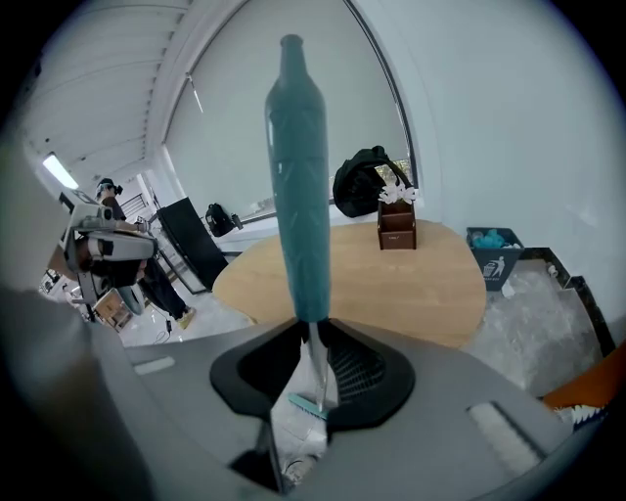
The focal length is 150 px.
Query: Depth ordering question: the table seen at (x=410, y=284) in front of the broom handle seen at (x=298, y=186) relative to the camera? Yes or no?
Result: no
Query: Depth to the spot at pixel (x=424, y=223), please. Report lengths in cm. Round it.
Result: I'd say 44 centimetres.
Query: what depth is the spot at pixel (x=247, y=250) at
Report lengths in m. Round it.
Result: 0.82 metres, roughly.
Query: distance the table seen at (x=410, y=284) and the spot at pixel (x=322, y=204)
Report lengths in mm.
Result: About 314 millimetres apart.
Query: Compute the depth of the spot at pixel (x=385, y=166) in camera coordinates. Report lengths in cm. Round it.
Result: It's about 79 centimetres away.
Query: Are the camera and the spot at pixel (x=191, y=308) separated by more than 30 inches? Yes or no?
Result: yes
